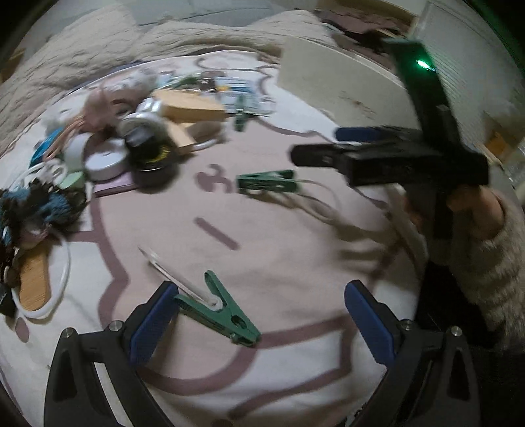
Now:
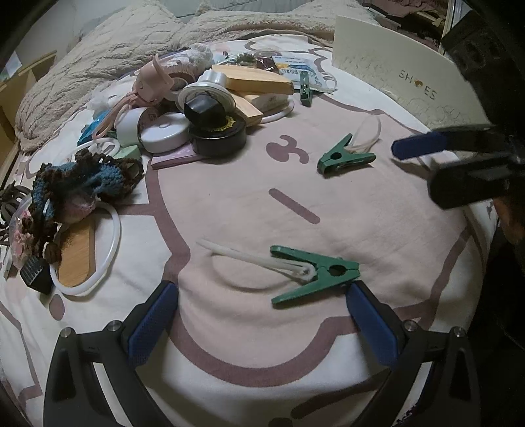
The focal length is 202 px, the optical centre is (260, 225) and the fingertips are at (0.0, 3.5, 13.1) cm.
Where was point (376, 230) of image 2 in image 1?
[291, 254]
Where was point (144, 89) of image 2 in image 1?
[91, 115]
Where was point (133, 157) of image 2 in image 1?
[78, 185]
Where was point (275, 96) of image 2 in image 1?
[209, 123]
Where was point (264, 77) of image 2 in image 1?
[200, 104]
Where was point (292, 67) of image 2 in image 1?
[233, 89]
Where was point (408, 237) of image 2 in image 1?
[322, 261]
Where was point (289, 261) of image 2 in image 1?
[207, 291]
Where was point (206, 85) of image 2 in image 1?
[143, 117]
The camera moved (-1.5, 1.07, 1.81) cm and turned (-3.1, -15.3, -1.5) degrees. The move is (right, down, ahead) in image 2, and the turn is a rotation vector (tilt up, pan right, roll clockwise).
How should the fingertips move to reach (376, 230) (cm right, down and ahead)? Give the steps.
Same point in image 1: (291, 254)
Lens distortion: too large to triangulate
Depth by eye ≈ 11.7 cm
Right of the camera ≈ 7.6 cm
Down from the camera ≈ 0.3 cm
Offset = (right, down, depth) - fingertips = (7.6, 0.3, 11.7) - (0.0, 3.5, 13.1) = (7.6, -3.2, -1.4) cm
Between the fingers? no
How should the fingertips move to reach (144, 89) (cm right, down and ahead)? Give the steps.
Same point in image 1: (91, 115)
Lens distortion: too large to triangulate
Depth by eye ≈ 13.3 cm
Right of the camera ≈ -10.8 cm
Down from the camera ≈ -12.7 cm
Offset = (right, down, depth) - fingertips = (-10.8, -12.7, 13.3) - (0.0, 3.5, 13.1) = (-10.8, -16.2, 0.2) cm
Between the fingers? no
